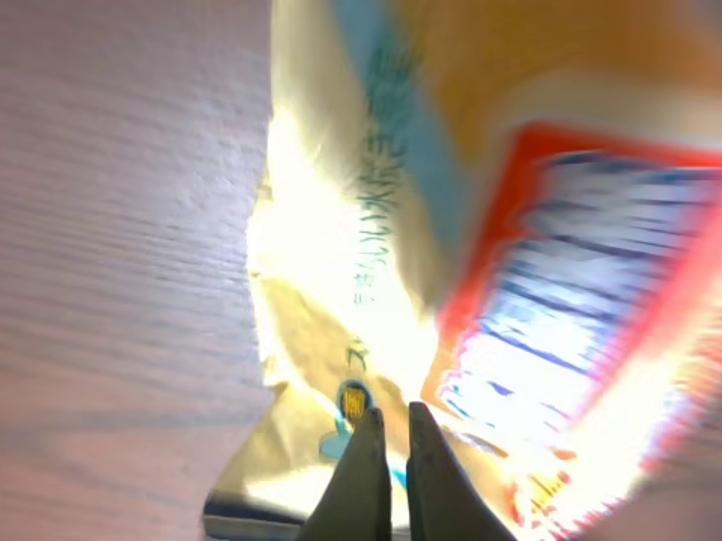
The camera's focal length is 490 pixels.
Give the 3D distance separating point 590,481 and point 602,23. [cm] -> Roughly 17.1 cm
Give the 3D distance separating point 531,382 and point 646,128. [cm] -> Roughly 8.3 cm
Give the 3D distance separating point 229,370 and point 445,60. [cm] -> Roughly 12.2 cm
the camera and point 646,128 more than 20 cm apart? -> No
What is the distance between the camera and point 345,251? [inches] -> Roughly 5.4 in
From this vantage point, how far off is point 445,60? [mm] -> Roughly 112 mm
